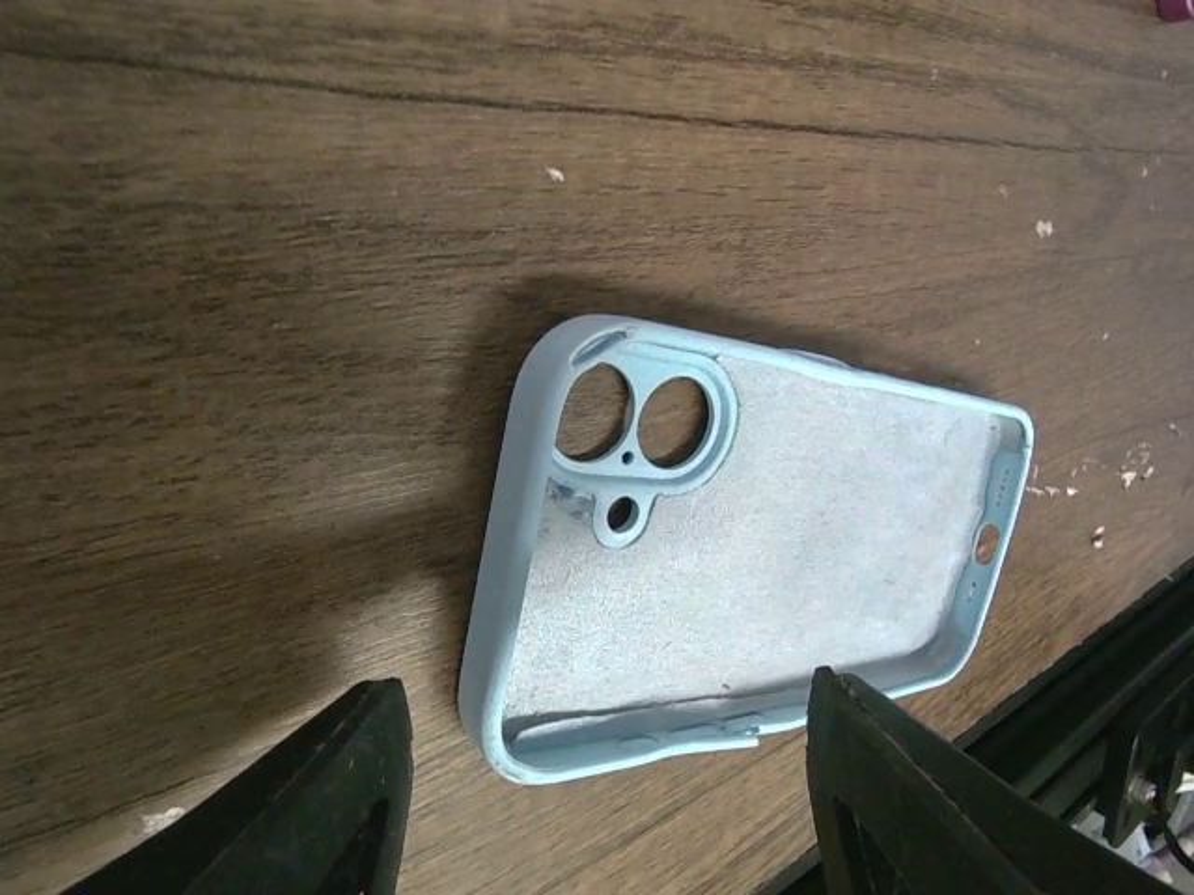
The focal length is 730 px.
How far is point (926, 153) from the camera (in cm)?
15.7
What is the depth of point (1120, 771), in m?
0.32
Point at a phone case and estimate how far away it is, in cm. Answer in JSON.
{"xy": [831, 530], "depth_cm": 16.0}
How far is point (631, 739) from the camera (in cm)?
13.3
